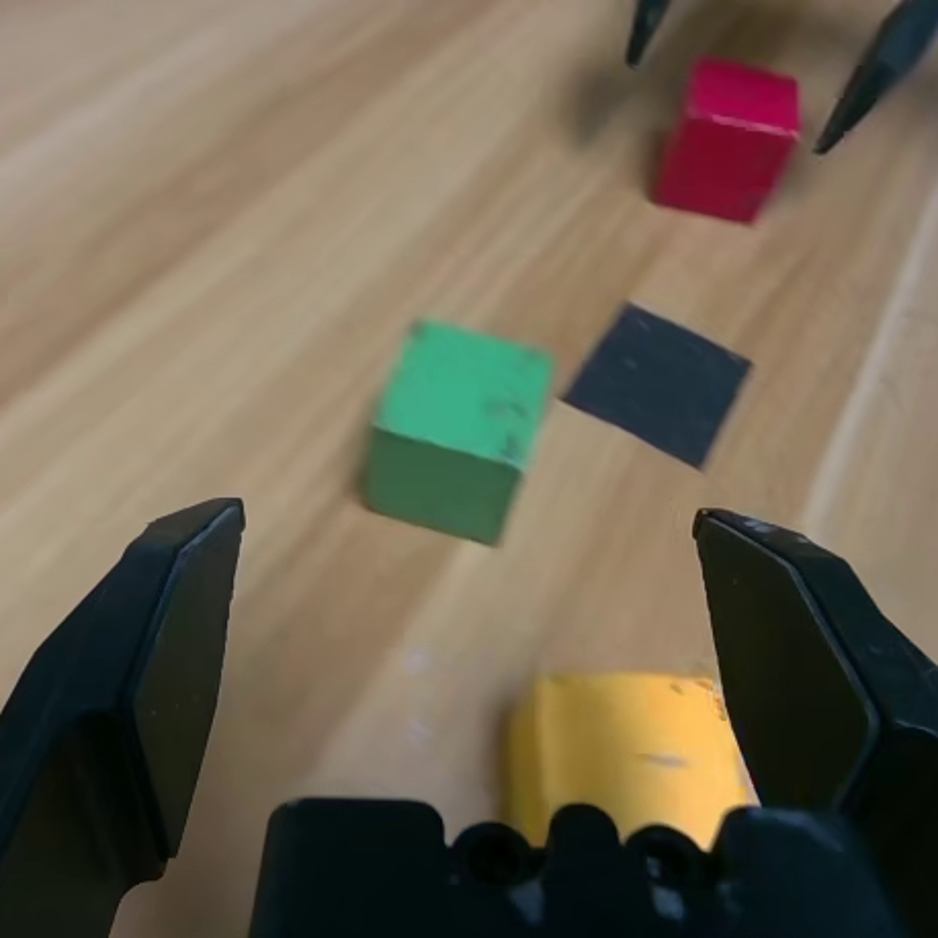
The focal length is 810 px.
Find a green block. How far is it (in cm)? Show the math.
Pixel: (455, 424)
Edges: (427, 525), (483, 334)
Apparent size = sqrt((483 - 427)^2 + (525 - 334)^2) = 199 px
Real size ≈ 5.3 cm
Depth = focal length * real size / apparent size = 810 * 5.3 / 199 = 21.6 cm
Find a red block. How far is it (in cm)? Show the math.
Pixel: (738, 132)
Edges: (680, 126), (785, 160)
Apparent size = sqrt((785 - 680)^2 + (160 - 126)^2) = 110 px
Real size ≈ 3.9 cm
Depth = focal length * real size / apparent size = 810 * 3.9 / 110 = 28.7 cm
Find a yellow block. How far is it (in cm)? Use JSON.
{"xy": [637, 746], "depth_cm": 15.9}
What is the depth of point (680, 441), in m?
0.250
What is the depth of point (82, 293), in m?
0.267
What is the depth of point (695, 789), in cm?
15.4
